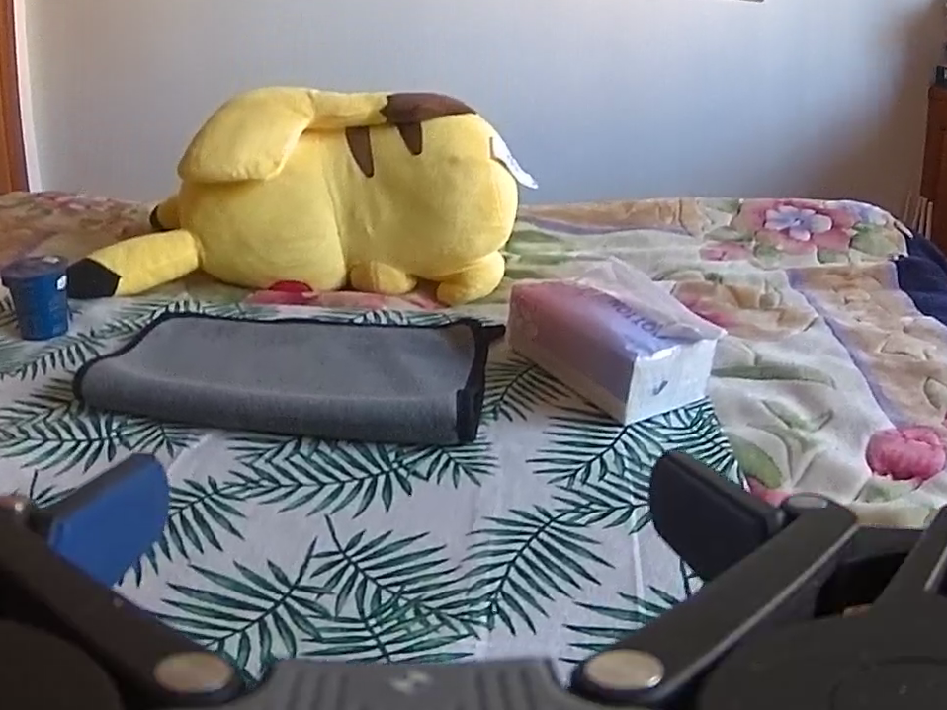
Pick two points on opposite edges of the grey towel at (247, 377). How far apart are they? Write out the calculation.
Real span ≈ 29.9 cm
Opposite edges: (79, 373), (484, 383)
Apparent span = √((484 - 79)² + (383 - 373)²) = 405 px
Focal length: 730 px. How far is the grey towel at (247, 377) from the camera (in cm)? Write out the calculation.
Distance from the camera = focal length × real span / apparent span = 730 × 29.9 / 405 = 53.9 cm
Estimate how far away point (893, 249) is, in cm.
85.1
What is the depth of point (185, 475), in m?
0.43
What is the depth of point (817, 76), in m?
1.56
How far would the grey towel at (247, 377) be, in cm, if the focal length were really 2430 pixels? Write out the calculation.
Distance from the camera = focal length × real span / apparent span = 2430 × 29.9 / 405 = 179.4 cm
